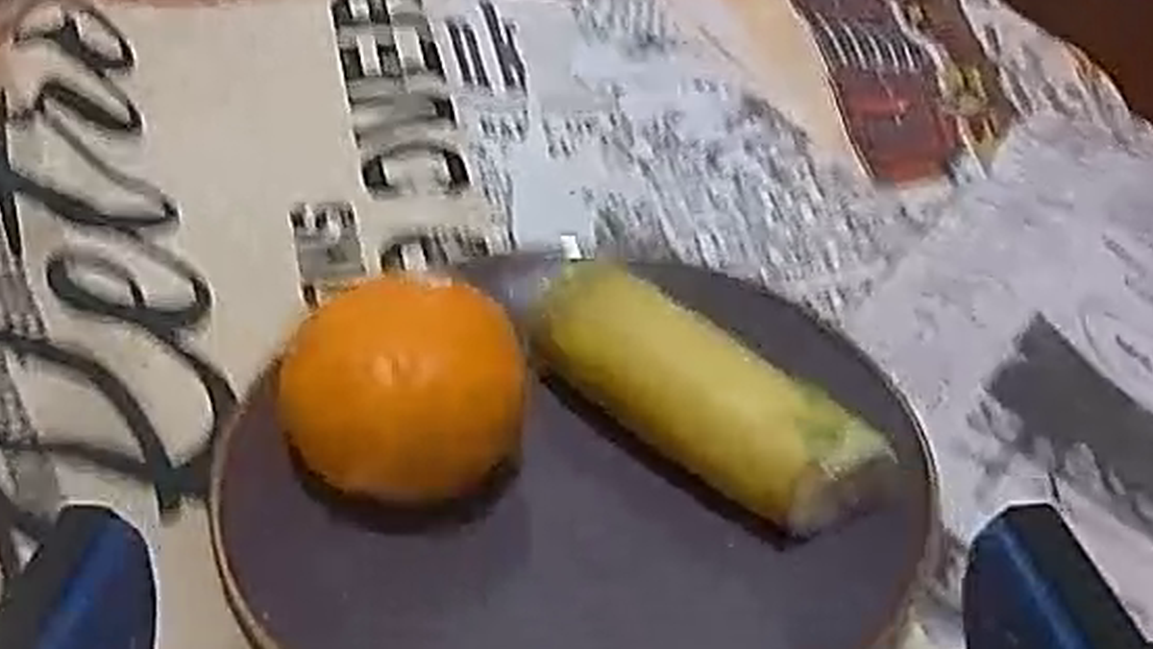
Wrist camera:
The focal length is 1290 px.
the orange at pixel (405, 372)_width ... 0.065 metres.
dist the dark plate at pixel (578, 627) to the orange at pixel (405, 372) ... 0.078 metres.
